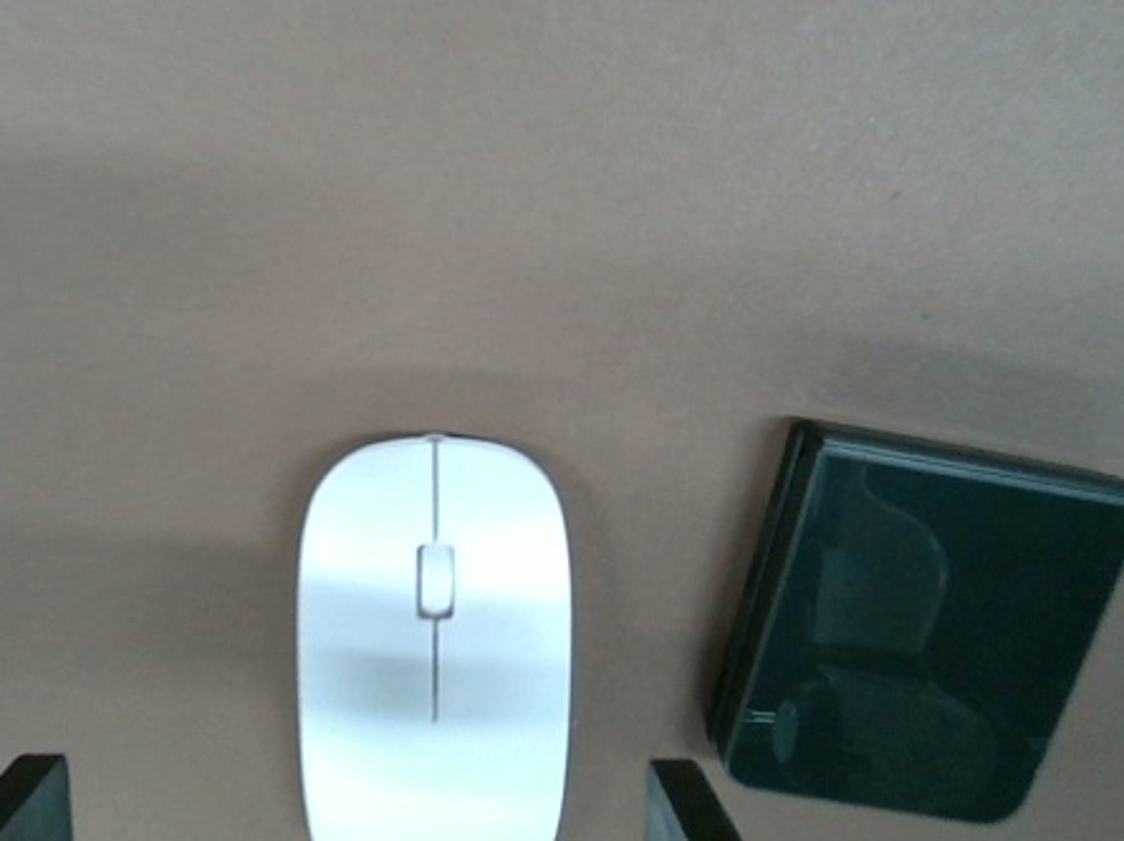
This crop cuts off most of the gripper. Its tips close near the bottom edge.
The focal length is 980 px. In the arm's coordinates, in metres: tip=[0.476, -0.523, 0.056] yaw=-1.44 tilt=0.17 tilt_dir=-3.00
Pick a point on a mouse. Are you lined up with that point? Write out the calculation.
Mouse: at (433, 662)
Where the gripper would land: (368, 702)
Offset right in the picture ≈ 0.013 m
Offset up in the picture ≈ 0.008 m
Picture right, in the arm's axes = (cos(yaw), sin(yaw)) = (cos(-1.44), sin(-1.44)) = (0.130, -0.991)
Picture up, in the arm's axes = (-sin(yaw), cos(yaw)) = (0.991, 0.130)
Move = offset right · picture right + offset up · picture up = 0.013 · (0.130, -0.991) + 0.008 · (0.991, 0.130) = (0.010, -0.012) m
Target = tip + move = (0.476, -0.523) + (0.010, -0.012) = (0.486, -0.535) m
Length of the move = √(0.010² + (-0.012)²) = 0.016 m
Lined up (within 0.02 m)? 0.016 < 0.02, so yes
